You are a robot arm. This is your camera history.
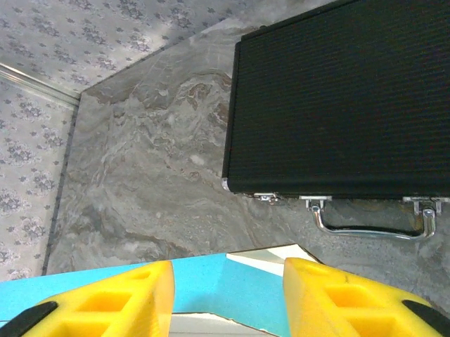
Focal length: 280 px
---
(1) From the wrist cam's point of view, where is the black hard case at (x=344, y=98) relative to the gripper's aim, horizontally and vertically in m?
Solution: The offset is 0.111 m right and 0.022 m up.
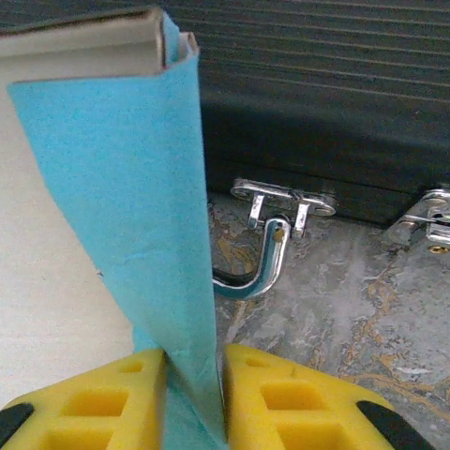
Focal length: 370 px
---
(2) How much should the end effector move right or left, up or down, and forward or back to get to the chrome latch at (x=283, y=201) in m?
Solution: That's 0.030 m right, 0.027 m up and 0.045 m forward.
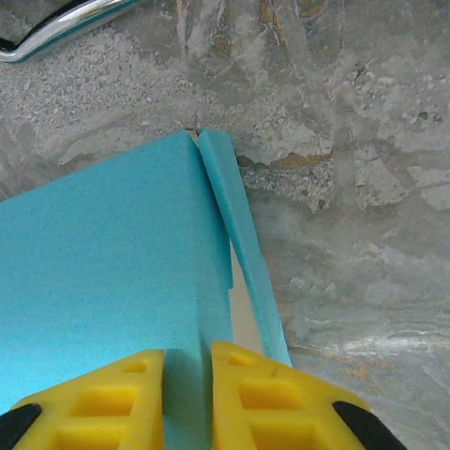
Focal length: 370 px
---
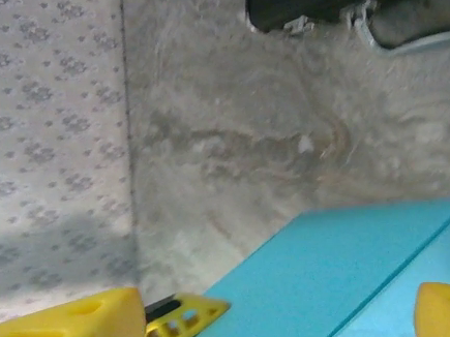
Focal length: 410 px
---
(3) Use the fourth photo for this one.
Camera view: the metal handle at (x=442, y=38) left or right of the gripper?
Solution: Right, I think.
